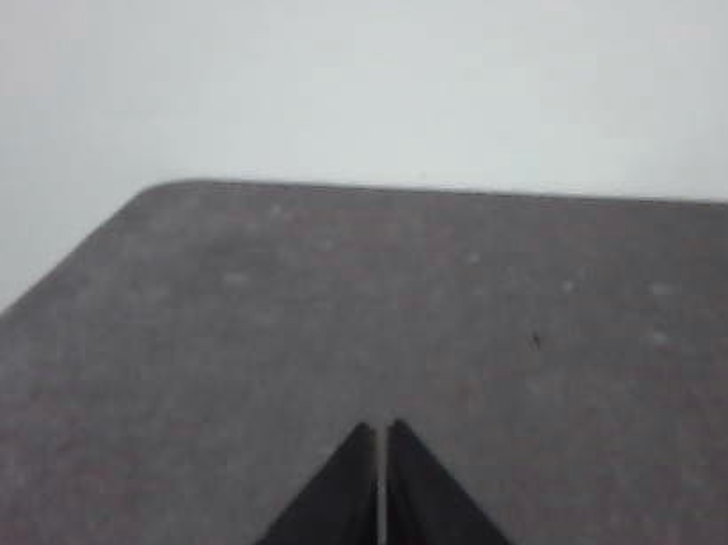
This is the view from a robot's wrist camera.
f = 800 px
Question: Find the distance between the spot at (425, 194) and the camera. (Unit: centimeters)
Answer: 74.3cm.

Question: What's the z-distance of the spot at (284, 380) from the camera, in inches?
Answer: 18.1in.

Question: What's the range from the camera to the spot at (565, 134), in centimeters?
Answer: 70.8cm.

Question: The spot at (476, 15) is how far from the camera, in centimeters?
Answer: 67.2cm.

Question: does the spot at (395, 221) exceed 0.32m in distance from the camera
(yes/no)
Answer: Yes.

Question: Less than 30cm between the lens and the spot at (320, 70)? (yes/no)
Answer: No.

